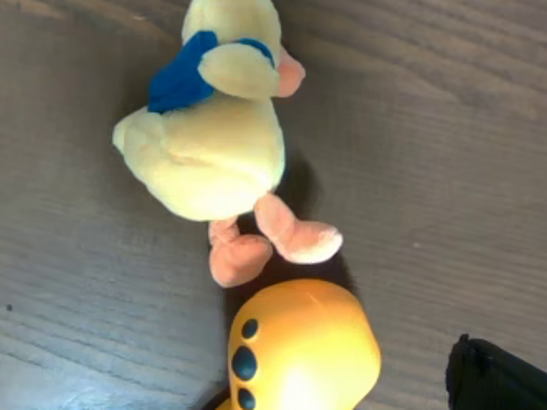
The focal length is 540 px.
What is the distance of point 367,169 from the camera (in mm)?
301

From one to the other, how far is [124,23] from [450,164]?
19.4 cm

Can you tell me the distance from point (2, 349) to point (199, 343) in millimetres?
99

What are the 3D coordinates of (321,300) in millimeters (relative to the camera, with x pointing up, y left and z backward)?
(-40, -19, -238)

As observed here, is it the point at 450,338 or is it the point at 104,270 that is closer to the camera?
the point at 104,270

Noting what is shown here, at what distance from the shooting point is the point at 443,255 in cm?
30.5

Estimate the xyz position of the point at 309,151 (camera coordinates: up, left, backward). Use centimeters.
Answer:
(2.9, -1.8, -29.5)

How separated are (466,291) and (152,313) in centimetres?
16.7

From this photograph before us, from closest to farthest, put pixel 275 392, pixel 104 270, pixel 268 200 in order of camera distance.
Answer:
1. pixel 275 392
2. pixel 268 200
3. pixel 104 270

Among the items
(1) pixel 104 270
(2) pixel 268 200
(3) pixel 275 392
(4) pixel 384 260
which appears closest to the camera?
(3) pixel 275 392

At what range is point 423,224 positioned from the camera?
30.5 centimetres

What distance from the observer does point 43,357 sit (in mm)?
259

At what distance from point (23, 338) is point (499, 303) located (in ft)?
0.820

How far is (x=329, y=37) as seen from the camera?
0.993 feet

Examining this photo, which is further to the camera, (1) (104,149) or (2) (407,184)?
(2) (407,184)

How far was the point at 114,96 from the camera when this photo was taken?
27.6cm

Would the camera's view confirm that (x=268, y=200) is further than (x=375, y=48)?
No

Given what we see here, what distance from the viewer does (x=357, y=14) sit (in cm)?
30.7

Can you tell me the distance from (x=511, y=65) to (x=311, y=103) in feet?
0.388

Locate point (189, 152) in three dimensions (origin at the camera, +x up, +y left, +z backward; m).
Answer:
(0.022, 0.035, -0.219)

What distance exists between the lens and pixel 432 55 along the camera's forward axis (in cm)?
31.4

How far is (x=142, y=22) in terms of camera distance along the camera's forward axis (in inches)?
11.10

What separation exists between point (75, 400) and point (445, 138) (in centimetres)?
24.0
